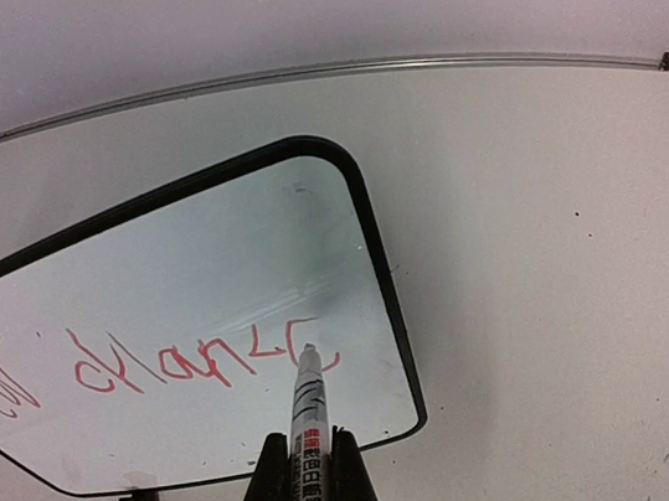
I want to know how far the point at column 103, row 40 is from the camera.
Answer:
Depth: 469 millimetres.
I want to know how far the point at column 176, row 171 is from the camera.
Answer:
Depth: 442 millimetres.
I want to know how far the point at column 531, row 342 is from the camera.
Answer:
Depth: 290 millimetres.
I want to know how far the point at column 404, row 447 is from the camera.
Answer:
Depth: 274 millimetres.
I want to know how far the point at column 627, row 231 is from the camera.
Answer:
Depth: 312 millimetres.
